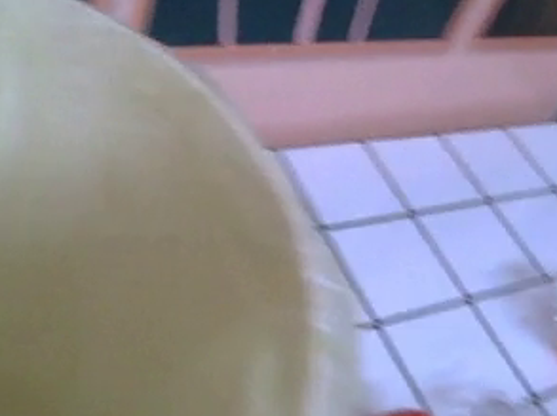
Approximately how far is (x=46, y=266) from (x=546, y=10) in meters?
0.601

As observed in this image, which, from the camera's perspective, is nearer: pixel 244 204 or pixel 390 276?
pixel 244 204

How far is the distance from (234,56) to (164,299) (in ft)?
1.166

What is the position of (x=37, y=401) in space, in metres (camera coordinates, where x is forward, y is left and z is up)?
(0.382, 0.119, -0.096)

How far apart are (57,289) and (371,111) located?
0.469 meters

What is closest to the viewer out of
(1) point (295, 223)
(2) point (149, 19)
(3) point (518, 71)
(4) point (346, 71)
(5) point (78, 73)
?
(1) point (295, 223)

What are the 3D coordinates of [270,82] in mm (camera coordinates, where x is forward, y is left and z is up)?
(654, 6, 109)

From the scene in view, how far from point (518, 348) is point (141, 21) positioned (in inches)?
15.81

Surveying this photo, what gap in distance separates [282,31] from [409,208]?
0.211 metres

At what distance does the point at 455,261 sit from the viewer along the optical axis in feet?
2.222

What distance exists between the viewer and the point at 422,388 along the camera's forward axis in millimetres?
571

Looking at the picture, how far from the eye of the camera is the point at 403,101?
0.760m

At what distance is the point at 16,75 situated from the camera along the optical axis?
0.941ft

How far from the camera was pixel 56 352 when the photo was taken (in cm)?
36.3

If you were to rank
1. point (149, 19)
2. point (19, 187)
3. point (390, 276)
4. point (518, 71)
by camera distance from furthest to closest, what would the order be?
point (518, 71)
point (390, 276)
point (149, 19)
point (19, 187)

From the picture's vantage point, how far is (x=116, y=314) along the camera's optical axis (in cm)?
32.3

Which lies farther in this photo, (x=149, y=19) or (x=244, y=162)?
(x=149, y=19)

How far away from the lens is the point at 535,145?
84.4cm

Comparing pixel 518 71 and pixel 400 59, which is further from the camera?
pixel 518 71

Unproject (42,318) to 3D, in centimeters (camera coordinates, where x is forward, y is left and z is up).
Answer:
(35.7, 10.9, -5.1)

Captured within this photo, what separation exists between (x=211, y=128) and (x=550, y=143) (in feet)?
2.275

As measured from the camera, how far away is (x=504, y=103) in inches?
33.42

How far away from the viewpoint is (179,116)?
262 millimetres
